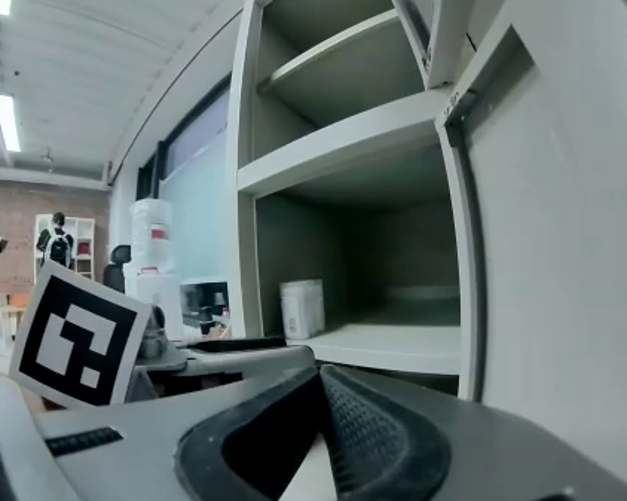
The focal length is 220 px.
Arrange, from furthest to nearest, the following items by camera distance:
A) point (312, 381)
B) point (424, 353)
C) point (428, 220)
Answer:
point (428, 220), point (424, 353), point (312, 381)

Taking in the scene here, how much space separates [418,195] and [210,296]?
72.61 inches

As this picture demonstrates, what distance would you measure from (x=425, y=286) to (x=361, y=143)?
0.442 metres

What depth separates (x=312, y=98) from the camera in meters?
0.405

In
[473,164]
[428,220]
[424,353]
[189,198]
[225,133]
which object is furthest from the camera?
[189,198]

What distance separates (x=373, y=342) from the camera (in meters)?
0.265

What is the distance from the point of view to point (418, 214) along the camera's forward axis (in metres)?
0.527

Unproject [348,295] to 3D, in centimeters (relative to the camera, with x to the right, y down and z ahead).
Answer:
(9.3, 11.9, 58.6)

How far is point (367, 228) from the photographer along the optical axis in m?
0.602

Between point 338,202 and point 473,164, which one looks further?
point 338,202

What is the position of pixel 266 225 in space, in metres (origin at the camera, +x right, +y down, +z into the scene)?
(-0.076, -0.041, 0.360)

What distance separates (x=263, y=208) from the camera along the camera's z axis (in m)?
0.359

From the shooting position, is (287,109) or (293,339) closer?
(293,339)

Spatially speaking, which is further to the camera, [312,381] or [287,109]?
[287,109]

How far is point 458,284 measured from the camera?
1.552 ft

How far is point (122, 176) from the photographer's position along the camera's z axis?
9.102 feet

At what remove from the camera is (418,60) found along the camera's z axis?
15.6 cm

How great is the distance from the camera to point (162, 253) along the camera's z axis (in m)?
1.274

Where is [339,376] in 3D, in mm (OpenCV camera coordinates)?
(11, 56, 91)

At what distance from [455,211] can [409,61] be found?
343 mm

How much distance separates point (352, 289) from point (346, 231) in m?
0.161

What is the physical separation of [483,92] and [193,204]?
2224 mm

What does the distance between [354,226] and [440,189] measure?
262 mm
